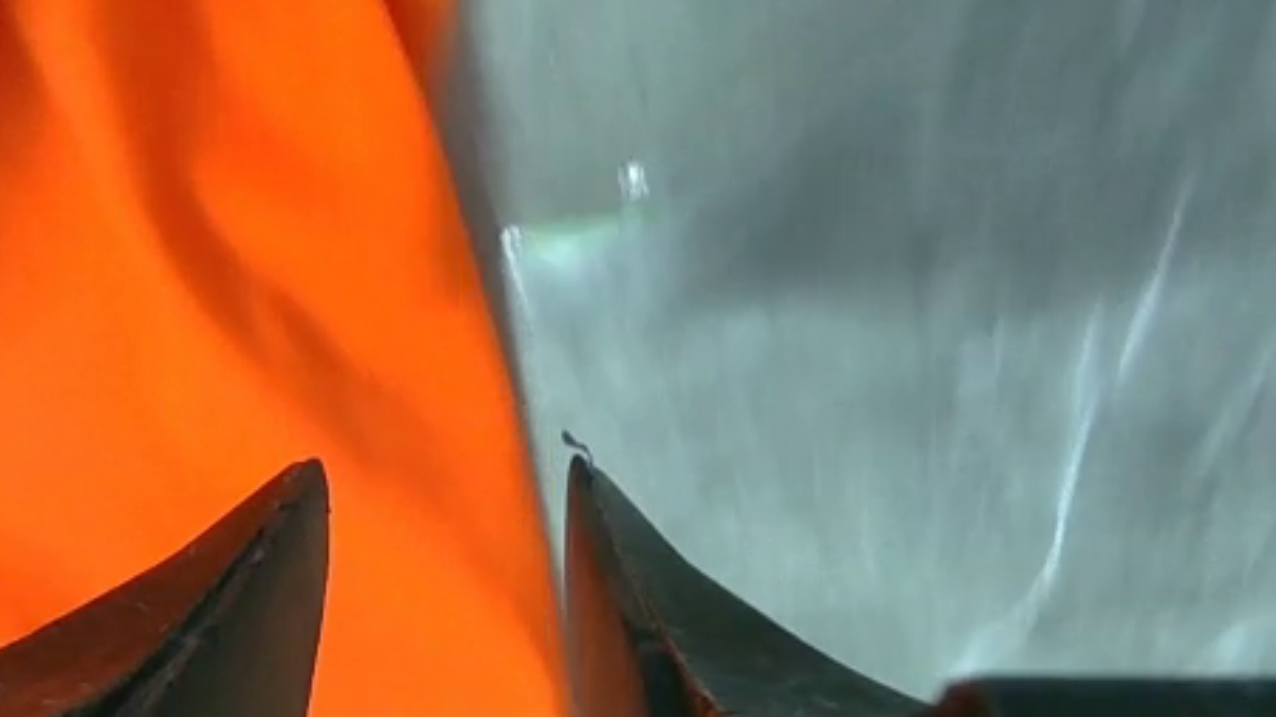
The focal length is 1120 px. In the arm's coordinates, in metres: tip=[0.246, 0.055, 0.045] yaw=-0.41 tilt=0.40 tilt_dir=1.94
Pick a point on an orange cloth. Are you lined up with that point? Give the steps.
Orange cloth: at (63, 191)
Where the gripper would land: (525, 330)
Gap right in the picture: about -0.080 m
Gap up in the picture: about 0.016 m
Picture right, in the arm's axes = (cos(yaw), sin(yaw)) = (cos(-0.41), sin(-0.41)) = (0.917, -0.399)
Picture up, in the arm's axes = (-sin(yaw), cos(yaw)) = (0.399, 0.917)
Move = gap right * picture right + gap up * picture up = -0.080 * (0.917, -0.399) + 0.016 * (0.399, 0.917) = (-0.067, 0.047) m
Target = tip + move = (0.246, 0.055) + (-0.067, 0.047) = (0.179, 0.102) m
Distance to move = sqrt((-0.067)^2 + 0.047^2) = 0.082 m
Lined up (within 0.02 m)? 0.082 >= 0.02, so no
